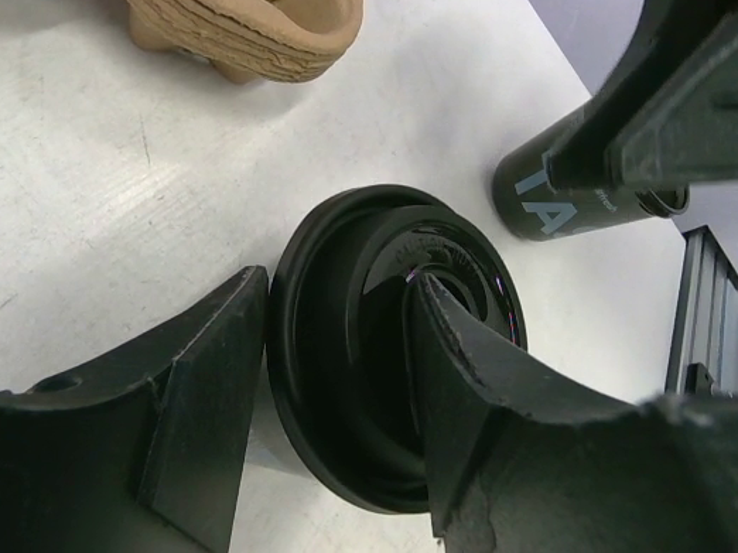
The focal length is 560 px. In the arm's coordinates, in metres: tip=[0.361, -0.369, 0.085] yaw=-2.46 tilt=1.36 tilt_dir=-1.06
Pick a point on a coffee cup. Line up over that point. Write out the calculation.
Coffee cup: at (345, 375)
Spot straight below the gripper: (336, 284)
Offset right in the image ~ -0.007 m
Offset up in the image ~ -0.026 m
Image right, in the arm's axes = (cos(yaw), sin(yaw)) = (cos(-2.46), sin(-2.46)) = (-0.777, -0.630)
Image up, in the arm's axes = (-sin(yaw), cos(yaw)) = (0.630, -0.777)
Move = offset right * image right + offset up * image up = -0.007 * (-0.777, -0.630) + (-0.026) * (0.630, -0.777) = (-0.011, 0.025) m
New position = tip + move = (0.361, -0.369) + (-0.011, 0.025) = (0.350, -0.344) m
Distance to move = sqrt((-0.011)**2 + 0.025**2) = 0.027 m
Lined up before the move (within 0.02 m)? 0.027 >= 0.02, so no
